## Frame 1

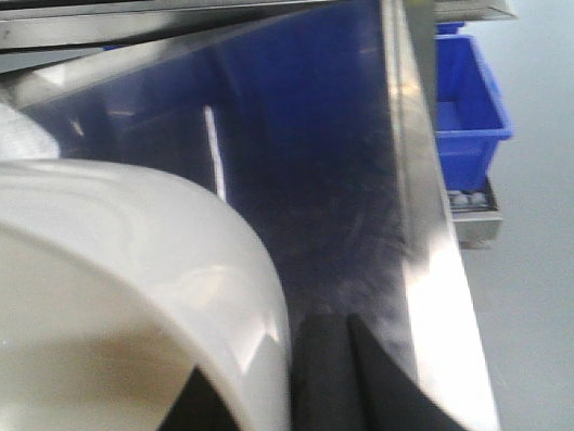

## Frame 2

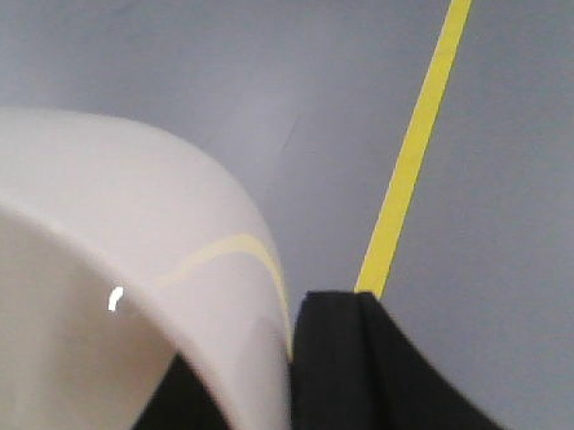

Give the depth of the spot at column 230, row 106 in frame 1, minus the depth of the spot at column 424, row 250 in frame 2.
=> -753 mm
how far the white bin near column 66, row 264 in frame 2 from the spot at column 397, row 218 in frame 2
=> About 1227 mm
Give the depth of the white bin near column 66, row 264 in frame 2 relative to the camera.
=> About 157 mm
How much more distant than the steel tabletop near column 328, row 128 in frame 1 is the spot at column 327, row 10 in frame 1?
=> About 123 mm
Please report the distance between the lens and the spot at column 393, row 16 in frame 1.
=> About 579 mm
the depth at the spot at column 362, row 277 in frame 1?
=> About 355 mm
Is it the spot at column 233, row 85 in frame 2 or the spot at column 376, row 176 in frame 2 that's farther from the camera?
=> The spot at column 233, row 85 in frame 2
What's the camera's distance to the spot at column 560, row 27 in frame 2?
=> About 1614 mm
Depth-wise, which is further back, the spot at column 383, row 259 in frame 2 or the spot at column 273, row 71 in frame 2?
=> The spot at column 273, row 71 in frame 2
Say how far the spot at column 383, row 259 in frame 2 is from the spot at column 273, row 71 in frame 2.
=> About 642 mm
